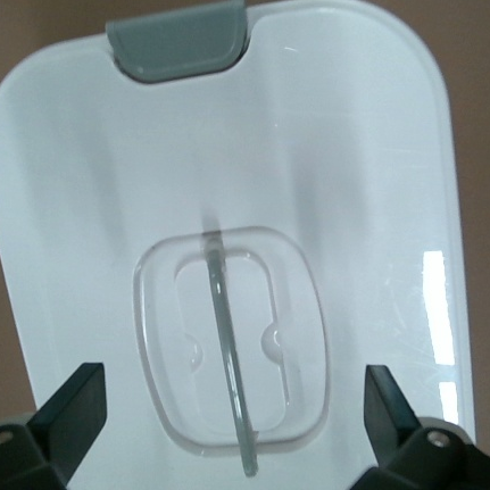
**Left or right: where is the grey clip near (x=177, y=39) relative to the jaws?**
Left.

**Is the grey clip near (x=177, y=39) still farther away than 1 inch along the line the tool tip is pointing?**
Yes.

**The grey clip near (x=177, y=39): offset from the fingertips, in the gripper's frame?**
2.7 cm to the left, 14.0 cm up and 4.2 cm forward.

